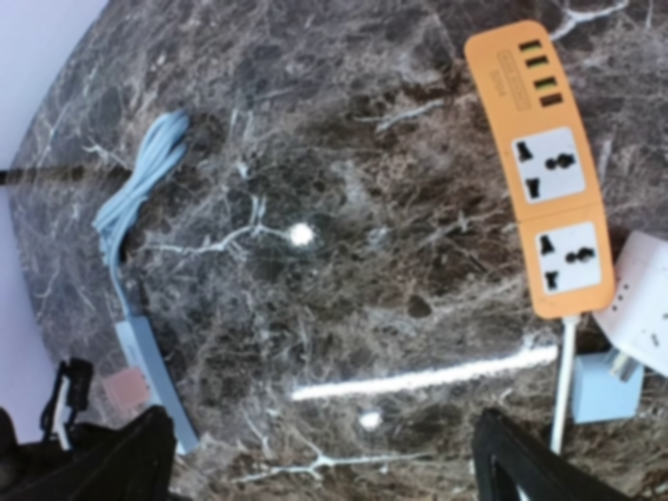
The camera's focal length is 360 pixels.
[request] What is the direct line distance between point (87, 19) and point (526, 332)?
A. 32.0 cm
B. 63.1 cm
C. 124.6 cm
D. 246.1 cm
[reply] B
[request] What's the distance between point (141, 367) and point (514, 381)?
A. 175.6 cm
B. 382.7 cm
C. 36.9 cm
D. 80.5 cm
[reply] C
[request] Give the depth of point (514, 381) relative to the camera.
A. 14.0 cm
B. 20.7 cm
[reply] B
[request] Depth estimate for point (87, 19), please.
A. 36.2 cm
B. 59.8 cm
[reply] A
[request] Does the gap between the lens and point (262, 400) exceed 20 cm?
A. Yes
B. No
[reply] A
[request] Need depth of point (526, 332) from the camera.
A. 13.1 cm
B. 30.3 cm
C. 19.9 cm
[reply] C
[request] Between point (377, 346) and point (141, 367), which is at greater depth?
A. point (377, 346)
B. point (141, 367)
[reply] B
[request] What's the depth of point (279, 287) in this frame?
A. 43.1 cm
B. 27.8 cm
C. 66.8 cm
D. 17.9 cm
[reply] B
